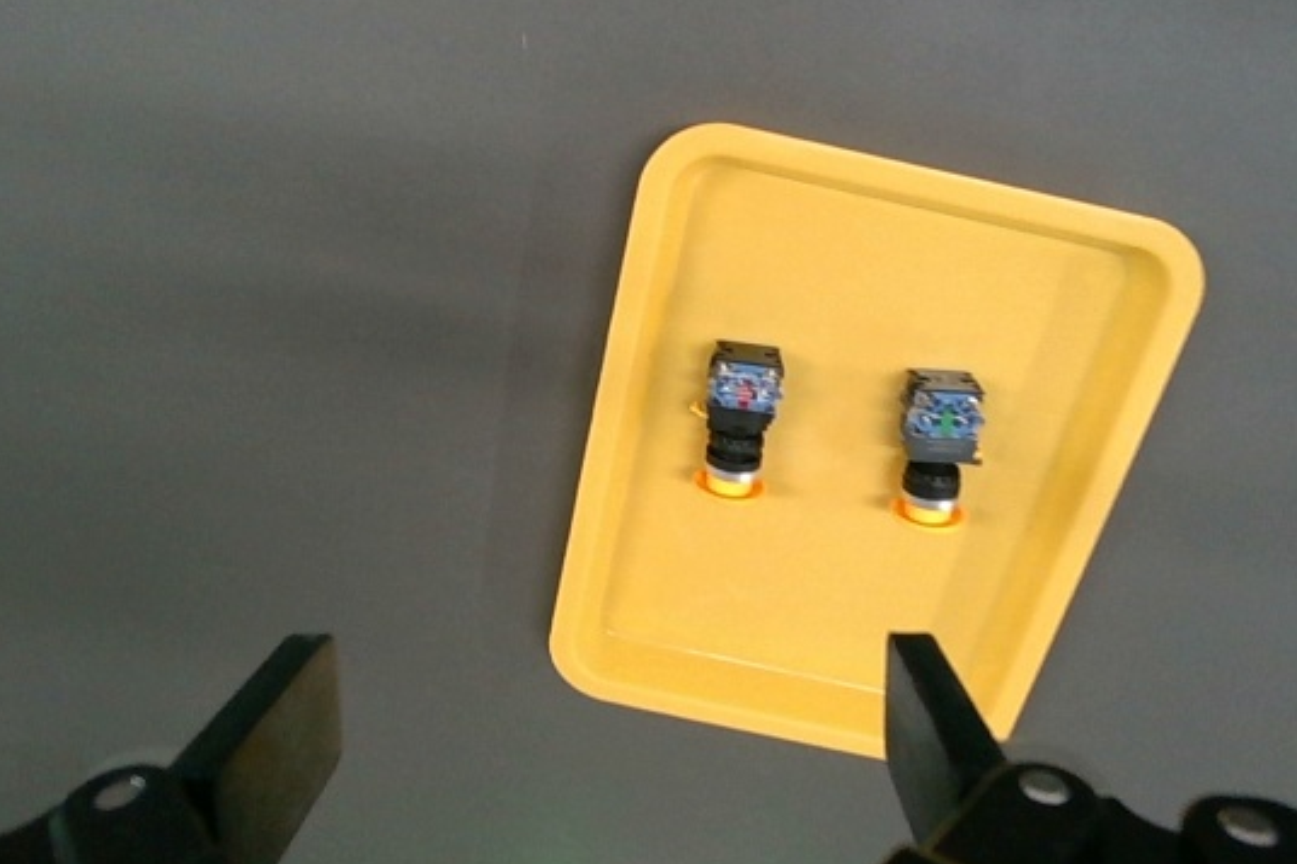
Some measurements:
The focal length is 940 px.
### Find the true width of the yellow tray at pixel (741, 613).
approx. 265 mm

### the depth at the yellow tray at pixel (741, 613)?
approx. 542 mm

